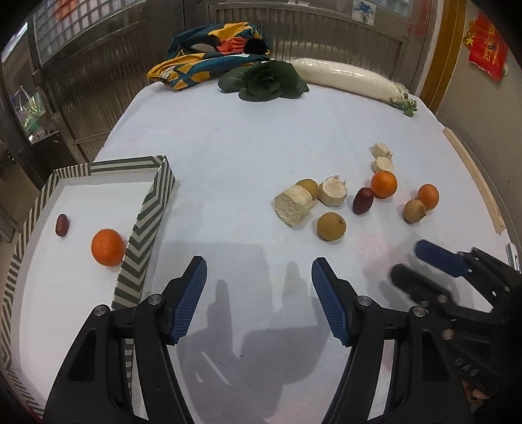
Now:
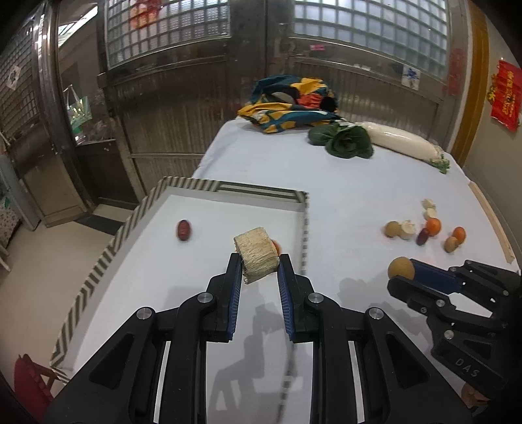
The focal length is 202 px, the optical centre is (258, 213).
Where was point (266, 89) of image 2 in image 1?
[184, 44]
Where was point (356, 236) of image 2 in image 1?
[242, 207]
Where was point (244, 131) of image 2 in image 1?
[155, 94]
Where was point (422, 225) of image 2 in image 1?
[366, 182]
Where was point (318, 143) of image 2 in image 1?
[231, 90]
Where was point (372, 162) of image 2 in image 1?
[302, 104]
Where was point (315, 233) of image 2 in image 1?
[182, 209]
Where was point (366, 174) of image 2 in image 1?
[288, 117]
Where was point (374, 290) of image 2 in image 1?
[257, 295]
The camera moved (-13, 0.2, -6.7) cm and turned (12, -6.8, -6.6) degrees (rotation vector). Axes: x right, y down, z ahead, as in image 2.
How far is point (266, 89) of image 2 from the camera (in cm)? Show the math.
In image 1: (184, 44)
Lens distortion: too large to triangulate
Estimated depth ≈ 56.6 cm
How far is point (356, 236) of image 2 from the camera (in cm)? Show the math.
In image 1: (242, 207)
Lens distortion: too large to triangulate
Estimated depth ≈ 25.7 cm
